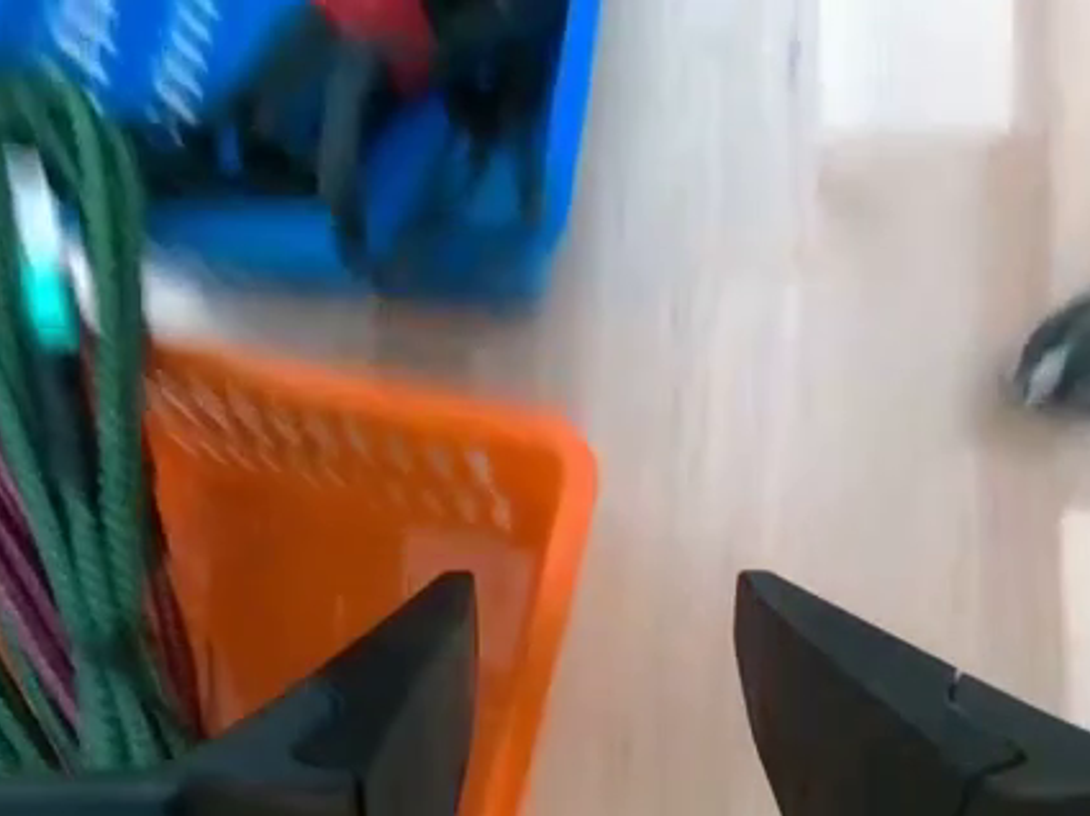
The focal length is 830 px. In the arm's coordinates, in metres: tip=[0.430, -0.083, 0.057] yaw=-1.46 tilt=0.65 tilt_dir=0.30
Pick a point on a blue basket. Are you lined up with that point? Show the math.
Blue basket: at (250, 239)
Where the gripper would land if lowered vertically: (631, 648)
Error right in the image ≈ -0.065 m
Error up in the image ≈ 0.072 m
Image right, in the arm's axes = (cos(yaw), sin(yaw)) = (cos(-1.46), sin(-1.46)) = (0.111, -0.994)
Image up, in the arm's axes = (-sin(yaw), cos(yaw)) = (0.994, 0.111)
Move = error right × image right + error up × image up = -0.065 × (0.111, -0.994) + 0.072 × (0.994, 0.111) = (0.064, 0.073) m
Goal = tip + move = (0.430, -0.083) + (0.064, 0.073) = (0.494, -0.010) m
Length of the move = √(0.064² + 0.073²) = 0.097 m
Lined up (within 0.02 m)? 0.097 ≥ 0.02, so no
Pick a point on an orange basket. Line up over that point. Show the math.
Orange basket: at (352, 486)
Where the gripper would land if lowered vertically: (631, 648)
Error right in the image ≈ -0.054 m
Error up in the image ≈ 0.031 m
Image right, in the arm's axes = (cos(yaw), sin(yaw)) = (cos(-1.46), sin(-1.46)) = (0.111, -0.994)
Image up, in the arm's axes = (-sin(yaw), cos(yaw)) = (0.994, 0.111)
Move = error right × image right + error up × image up = -0.054 × (0.111, -0.994) + 0.031 × (0.994, 0.111) = (0.025, 0.057) m
Goal = tip + move = (0.430, -0.083) + (0.025, 0.057) = (0.455, -0.026) m
Length of the move = √(0.025² + 0.057²) = 0.062 m
Lined up already (within 0.02 m)? 0.062 ≥ 0.02, so no
